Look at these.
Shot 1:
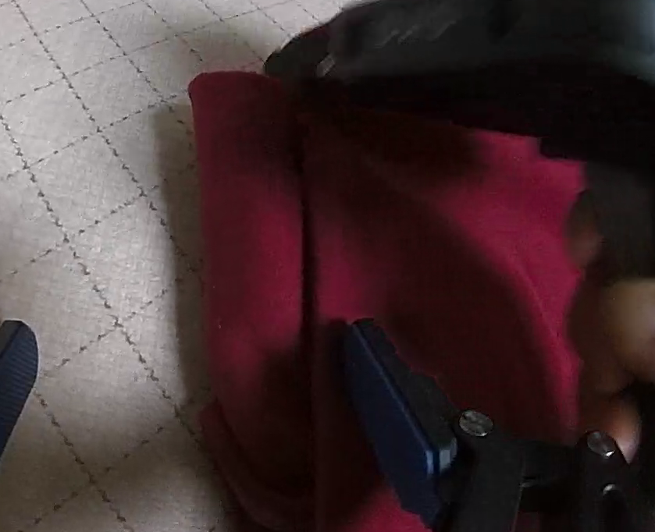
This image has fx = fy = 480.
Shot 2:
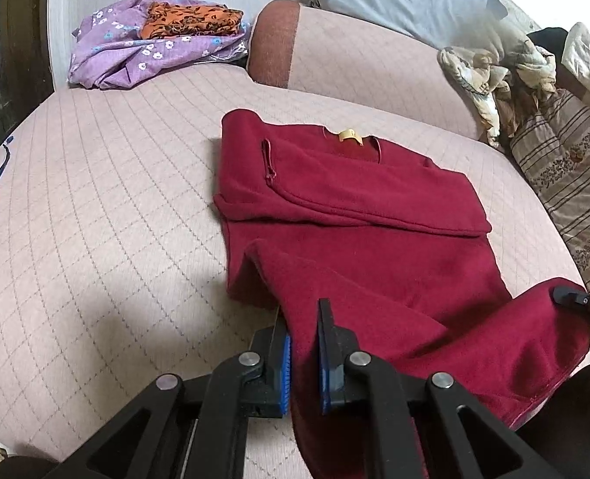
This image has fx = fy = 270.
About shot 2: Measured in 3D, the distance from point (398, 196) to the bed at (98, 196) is 36.0 centimeters.
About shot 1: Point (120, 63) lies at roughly 18.6 centimeters from the camera.
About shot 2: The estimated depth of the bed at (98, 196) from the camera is 24.2 centimeters.
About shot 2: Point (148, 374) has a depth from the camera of 15.4 centimeters.
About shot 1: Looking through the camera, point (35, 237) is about 13.6 centimeters away.
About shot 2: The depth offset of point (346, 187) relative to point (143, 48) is -10.2 centimeters.
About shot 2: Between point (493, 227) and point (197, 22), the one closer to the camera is point (493, 227).
